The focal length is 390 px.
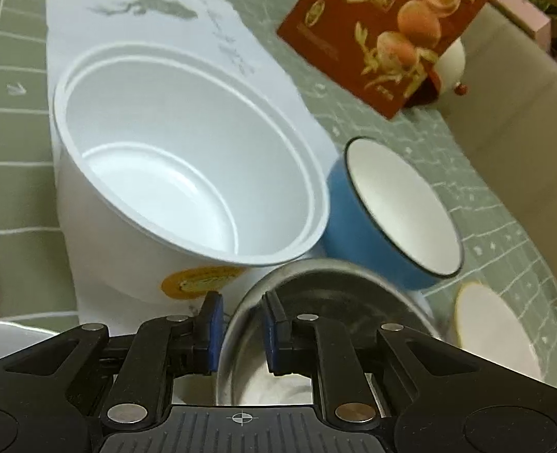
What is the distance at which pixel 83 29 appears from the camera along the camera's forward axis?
0.298 m

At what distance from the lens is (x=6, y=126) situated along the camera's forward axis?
0.193m

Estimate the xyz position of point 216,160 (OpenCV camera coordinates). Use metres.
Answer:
(-0.042, -0.045, 0.257)

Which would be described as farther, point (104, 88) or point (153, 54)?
point (153, 54)

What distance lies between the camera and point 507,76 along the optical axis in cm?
73.5

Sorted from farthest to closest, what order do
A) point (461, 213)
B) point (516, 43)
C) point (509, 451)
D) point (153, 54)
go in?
point (516, 43)
point (461, 213)
point (153, 54)
point (509, 451)

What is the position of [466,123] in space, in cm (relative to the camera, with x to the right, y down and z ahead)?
(44.8, -23.4, 81.3)

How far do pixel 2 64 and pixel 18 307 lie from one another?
0.193 m

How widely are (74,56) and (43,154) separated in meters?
0.123

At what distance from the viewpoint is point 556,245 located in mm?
657

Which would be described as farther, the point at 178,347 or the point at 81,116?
the point at 81,116

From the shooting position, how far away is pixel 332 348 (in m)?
0.087

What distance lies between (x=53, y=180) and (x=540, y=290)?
2.516ft

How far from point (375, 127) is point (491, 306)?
1.091 ft

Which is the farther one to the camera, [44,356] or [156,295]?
[156,295]

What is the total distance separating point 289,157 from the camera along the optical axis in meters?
0.234

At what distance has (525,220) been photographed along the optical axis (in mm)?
712

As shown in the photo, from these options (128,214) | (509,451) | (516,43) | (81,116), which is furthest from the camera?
(516,43)

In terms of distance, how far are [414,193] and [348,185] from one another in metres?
0.119

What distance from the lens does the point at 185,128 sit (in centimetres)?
24.2

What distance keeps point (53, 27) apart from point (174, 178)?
7.82 inches

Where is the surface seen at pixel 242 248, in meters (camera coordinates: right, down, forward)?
(-0.022, 0.013, 0.236)

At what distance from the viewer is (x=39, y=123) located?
0.689ft
